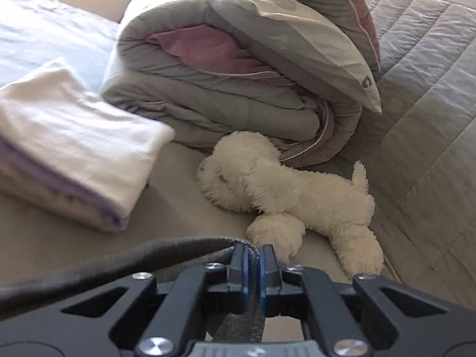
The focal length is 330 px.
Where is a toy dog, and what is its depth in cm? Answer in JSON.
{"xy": [294, 188], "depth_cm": 48.4}
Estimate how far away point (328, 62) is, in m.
0.54
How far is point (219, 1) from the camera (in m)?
0.48
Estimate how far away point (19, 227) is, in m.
0.26
